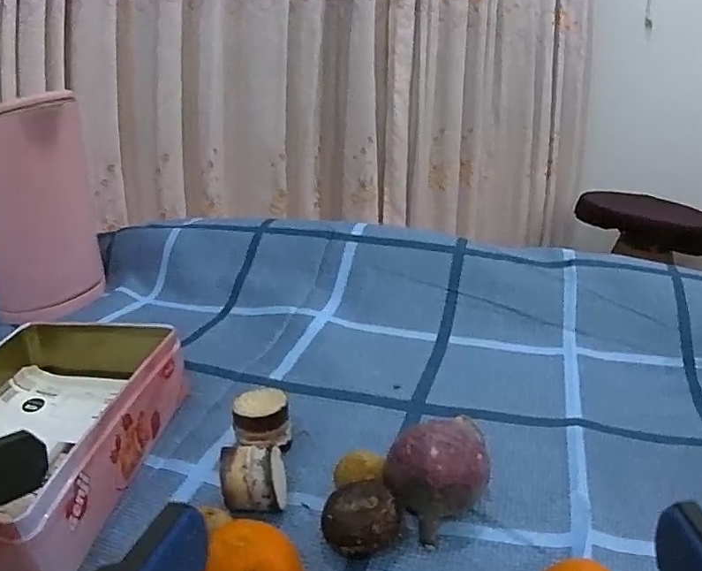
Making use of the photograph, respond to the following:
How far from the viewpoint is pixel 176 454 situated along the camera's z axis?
0.30 m

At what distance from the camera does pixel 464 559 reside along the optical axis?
0.728 ft

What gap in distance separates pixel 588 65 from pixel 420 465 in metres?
2.62

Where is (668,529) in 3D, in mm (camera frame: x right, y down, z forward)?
(64, 49, 88)

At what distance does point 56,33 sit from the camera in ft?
3.05

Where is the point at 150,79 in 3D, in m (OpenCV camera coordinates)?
(-0.469, -0.478, 1.127)

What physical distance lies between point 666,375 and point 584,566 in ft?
0.81

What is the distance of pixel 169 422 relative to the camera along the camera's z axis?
0.33 meters

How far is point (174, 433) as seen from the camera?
32.2 centimetres

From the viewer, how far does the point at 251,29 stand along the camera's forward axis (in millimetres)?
1276

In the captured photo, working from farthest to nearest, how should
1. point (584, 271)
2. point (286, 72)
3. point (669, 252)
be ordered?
1. point (669, 252)
2. point (286, 72)
3. point (584, 271)

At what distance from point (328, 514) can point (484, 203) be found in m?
2.01

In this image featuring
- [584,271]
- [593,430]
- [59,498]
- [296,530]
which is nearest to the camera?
[59,498]

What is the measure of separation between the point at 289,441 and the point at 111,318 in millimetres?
270

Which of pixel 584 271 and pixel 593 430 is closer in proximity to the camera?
pixel 593 430

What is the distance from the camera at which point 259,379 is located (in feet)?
1.25

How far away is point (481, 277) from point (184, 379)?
10.59 inches

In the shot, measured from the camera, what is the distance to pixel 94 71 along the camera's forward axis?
1.02 m

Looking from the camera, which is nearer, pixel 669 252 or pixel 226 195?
pixel 226 195

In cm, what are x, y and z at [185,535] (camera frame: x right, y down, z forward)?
(-3.5, 4.8, 9.7)

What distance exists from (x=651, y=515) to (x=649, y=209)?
2048 mm

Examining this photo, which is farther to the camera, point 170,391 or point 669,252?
point 669,252

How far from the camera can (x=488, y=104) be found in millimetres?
1990
